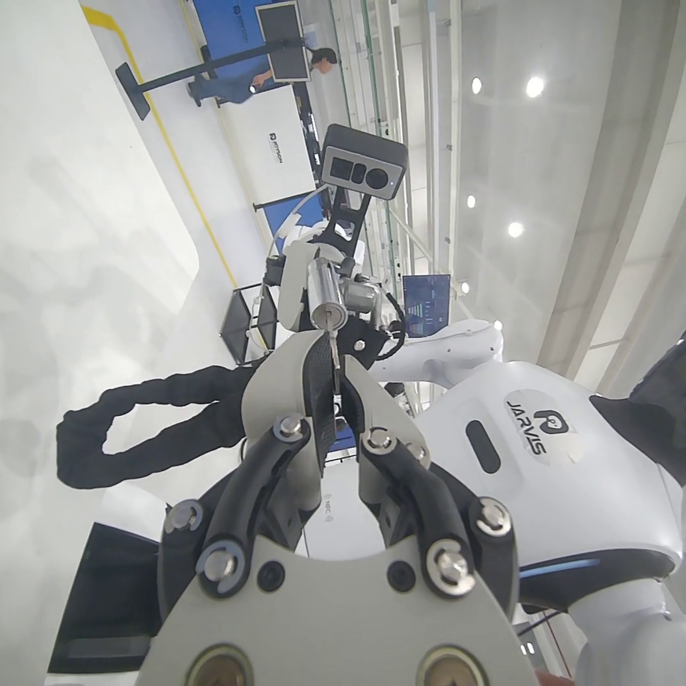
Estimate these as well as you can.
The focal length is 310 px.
Q1. What width must the gripper clear to close on the silver cylinder @ (329, 313)? In mm, please.
A1. 18 mm.

